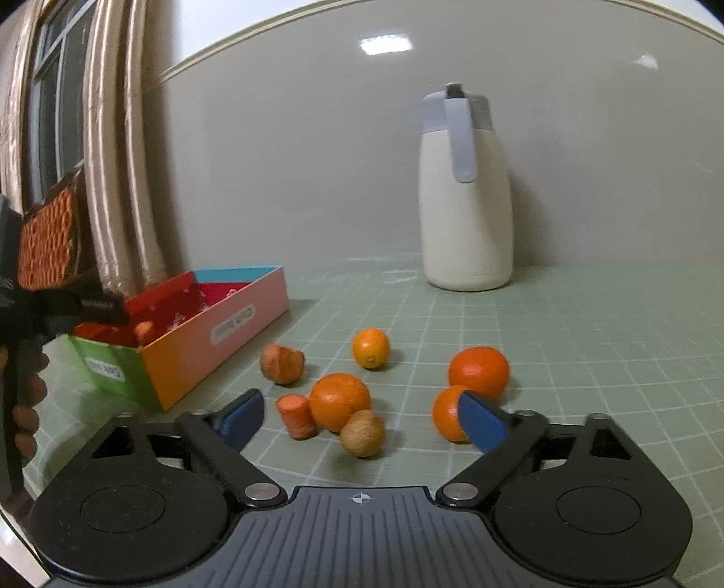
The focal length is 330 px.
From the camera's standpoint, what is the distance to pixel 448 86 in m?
0.33

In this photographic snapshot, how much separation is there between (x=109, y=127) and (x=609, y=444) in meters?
0.95

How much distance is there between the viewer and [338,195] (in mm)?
584

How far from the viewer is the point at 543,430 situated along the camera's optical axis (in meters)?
0.08

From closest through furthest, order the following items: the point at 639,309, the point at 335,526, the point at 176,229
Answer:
the point at 335,526 → the point at 639,309 → the point at 176,229

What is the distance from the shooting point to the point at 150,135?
0.67 metres

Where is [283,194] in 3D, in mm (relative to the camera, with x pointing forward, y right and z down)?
(618, -150, -228)

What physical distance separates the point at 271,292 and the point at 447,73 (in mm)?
452

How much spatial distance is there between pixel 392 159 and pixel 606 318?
0.41 metres

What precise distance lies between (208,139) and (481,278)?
24.92 inches

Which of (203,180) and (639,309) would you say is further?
(203,180)

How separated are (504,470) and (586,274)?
19.52 inches

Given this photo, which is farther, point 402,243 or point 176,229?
point 176,229

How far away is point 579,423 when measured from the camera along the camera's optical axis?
0.17 m

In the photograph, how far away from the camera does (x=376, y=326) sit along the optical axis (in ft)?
1.18

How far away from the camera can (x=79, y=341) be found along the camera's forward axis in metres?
0.24

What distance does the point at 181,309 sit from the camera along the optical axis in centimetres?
43.8

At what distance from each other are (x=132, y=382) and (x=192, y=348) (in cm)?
6.3

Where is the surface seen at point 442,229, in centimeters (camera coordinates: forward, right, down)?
(40.5, 10.2, -10.2)

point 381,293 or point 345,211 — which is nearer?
point 381,293

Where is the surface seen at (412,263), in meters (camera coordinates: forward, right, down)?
(0.585, 0.090, -0.084)

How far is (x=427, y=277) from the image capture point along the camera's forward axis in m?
0.50

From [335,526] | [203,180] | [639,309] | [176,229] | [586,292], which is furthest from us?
[176,229]
